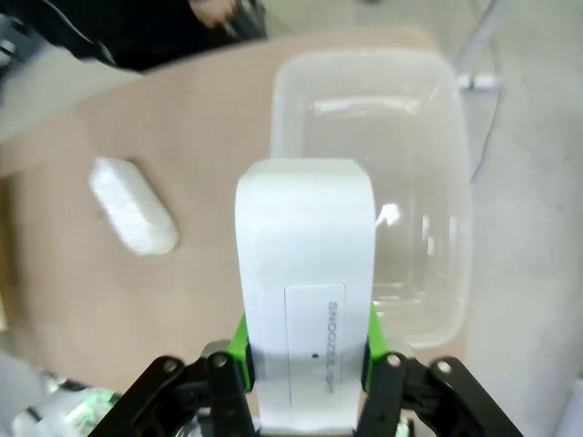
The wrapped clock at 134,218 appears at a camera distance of 41.8 centimetres.
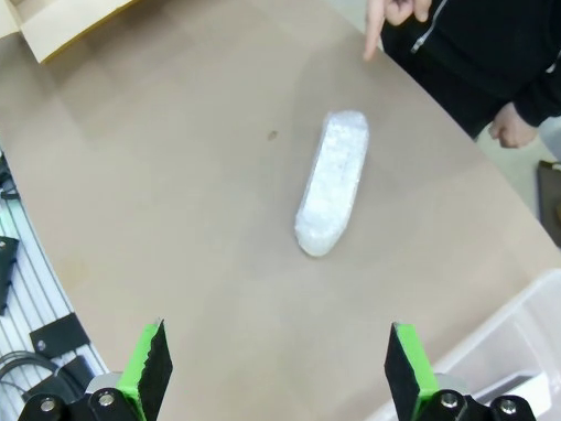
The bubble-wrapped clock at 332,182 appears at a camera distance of 44.1 centimetres.
